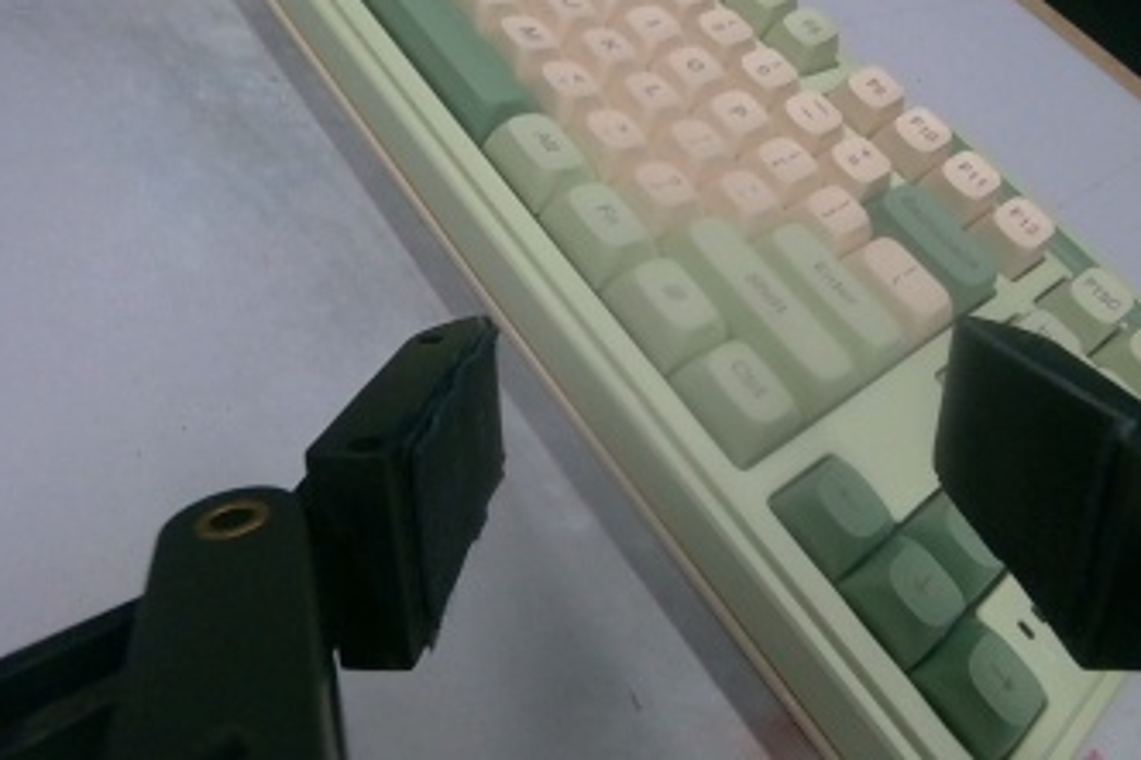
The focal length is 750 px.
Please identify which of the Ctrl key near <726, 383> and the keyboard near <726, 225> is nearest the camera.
Ctrl key

